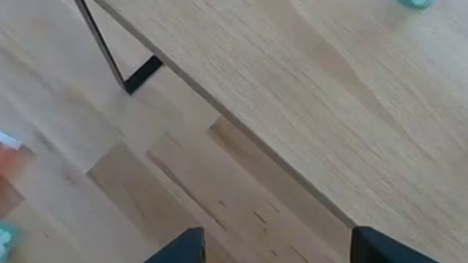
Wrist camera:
**The shelf board located at 369,77: left or right of the hand?**
Right.

**distance from camera to the shelf board located at 369,77? A rough figure will do. Spell it out.**
Twenty-one centimetres.

**Before grasping, in my camera's picture, do I need to go up or down to point straight at the shelf board located at 369,77?**
Up.

